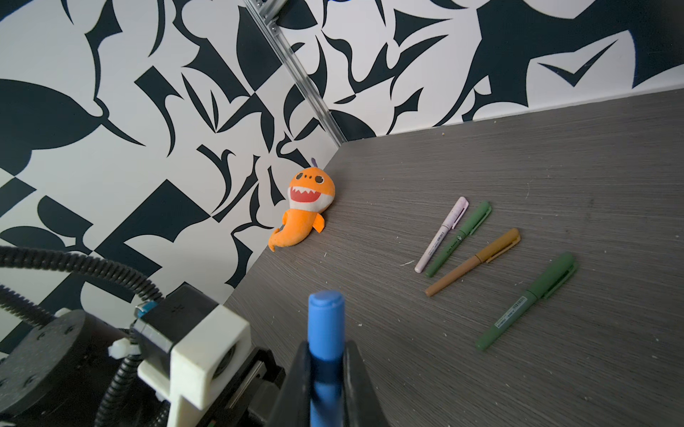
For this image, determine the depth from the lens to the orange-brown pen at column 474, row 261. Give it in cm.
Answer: Around 31.4 centimetres.
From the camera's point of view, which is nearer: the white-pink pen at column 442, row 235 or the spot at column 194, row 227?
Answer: The white-pink pen at column 442, row 235.
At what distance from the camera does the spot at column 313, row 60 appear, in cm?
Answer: Around 69.5 centimetres.
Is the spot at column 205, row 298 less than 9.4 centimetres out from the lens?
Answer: No.
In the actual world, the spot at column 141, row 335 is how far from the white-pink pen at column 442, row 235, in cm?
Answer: Around 36.8 centimetres.
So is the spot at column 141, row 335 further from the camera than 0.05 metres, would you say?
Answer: Yes.
